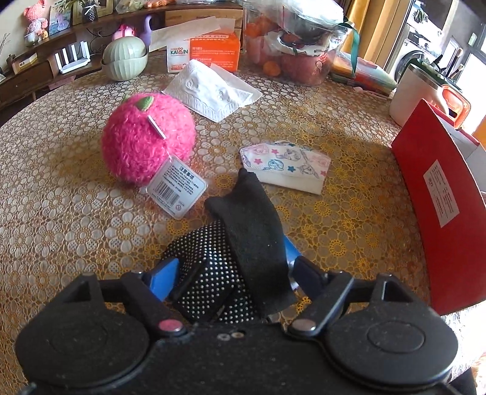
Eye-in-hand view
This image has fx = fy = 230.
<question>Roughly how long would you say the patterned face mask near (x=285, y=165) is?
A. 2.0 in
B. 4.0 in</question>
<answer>B.</answer>
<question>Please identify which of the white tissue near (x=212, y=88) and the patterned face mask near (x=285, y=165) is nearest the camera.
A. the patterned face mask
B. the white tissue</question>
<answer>A.</answer>
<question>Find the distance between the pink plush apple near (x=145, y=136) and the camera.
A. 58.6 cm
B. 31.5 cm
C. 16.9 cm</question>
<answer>C.</answer>
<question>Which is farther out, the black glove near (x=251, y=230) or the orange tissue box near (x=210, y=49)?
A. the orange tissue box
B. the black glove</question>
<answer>A.</answer>
